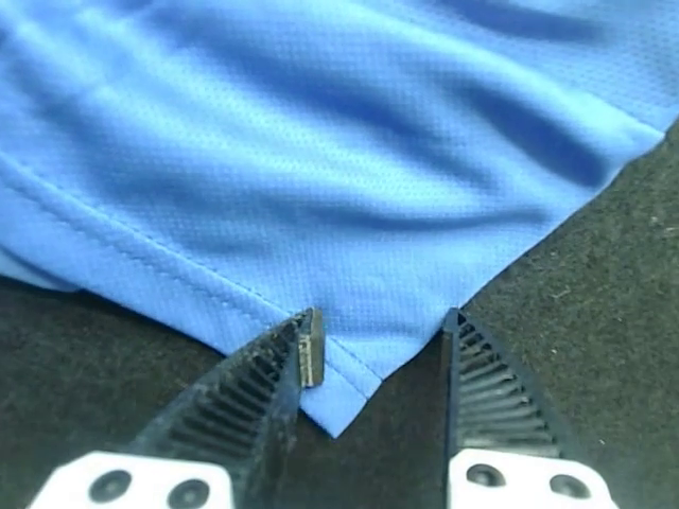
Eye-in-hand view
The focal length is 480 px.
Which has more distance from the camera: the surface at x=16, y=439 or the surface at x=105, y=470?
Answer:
The surface at x=16, y=439
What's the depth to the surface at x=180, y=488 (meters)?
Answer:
0.073 metres
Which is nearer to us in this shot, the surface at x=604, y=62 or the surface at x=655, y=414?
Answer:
The surface at x=604, y=62
